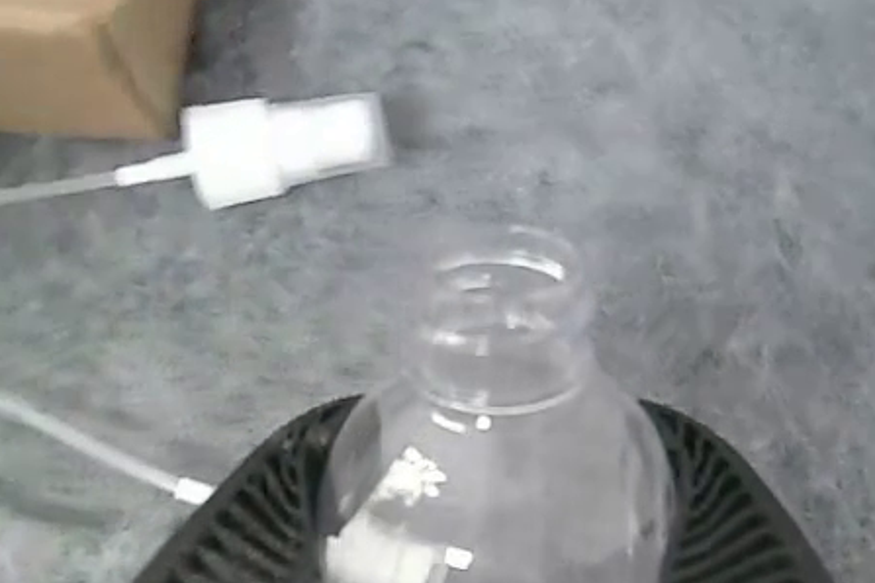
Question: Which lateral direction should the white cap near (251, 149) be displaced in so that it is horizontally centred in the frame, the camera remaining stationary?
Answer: right

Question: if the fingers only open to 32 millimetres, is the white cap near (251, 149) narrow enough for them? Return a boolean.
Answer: true

